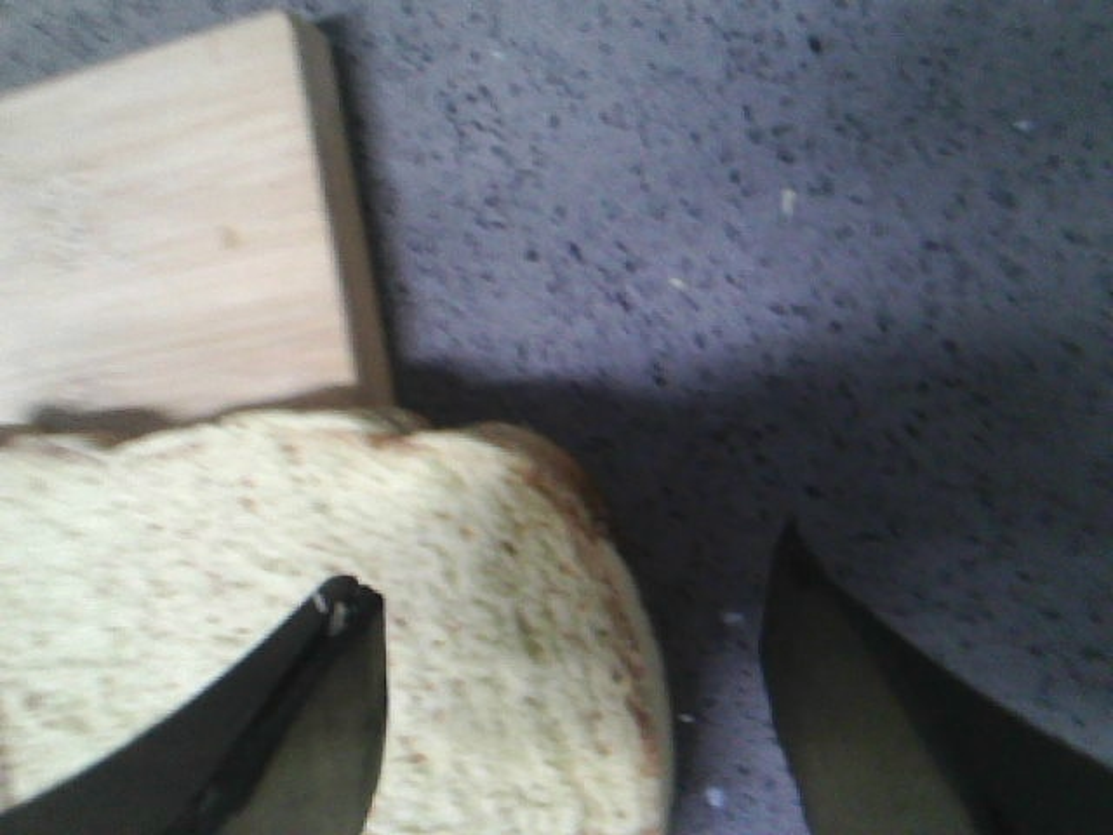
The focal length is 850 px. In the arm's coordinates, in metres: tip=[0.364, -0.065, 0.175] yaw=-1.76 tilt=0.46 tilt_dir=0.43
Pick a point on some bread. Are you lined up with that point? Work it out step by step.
Bread: at (160, 548)
Where the gripper would land: (618, 589)
Offset right in the picture ≈ -0.089 m
Offset up in the picture ≈ 0.005 m
Picture right, in the arm's axes = (cos(yaw), sin(yaw)) = (cos(-1.76), sin(-1.76)) = (-0.188, -0.982)
Picture up, in the arm's axes = (-sin(yaw), cos(yaw)) = (0.982, -0.188)
Move = offset right × picture right + offset up × picture up = -0.089 × (-0.188, -0.982) + 0.005 × (0.982, -0.188) = (0.022, 0.086) m
Goal = tip + move = (0.364, -0.065) + (0.022, 0.086) = (0.386, 0.021) m
Length of the move = √(0.022² + 0.086²) = 0.089 m
Lined up (within 0.02 m)? 0.089 ≥ 0.02, so no
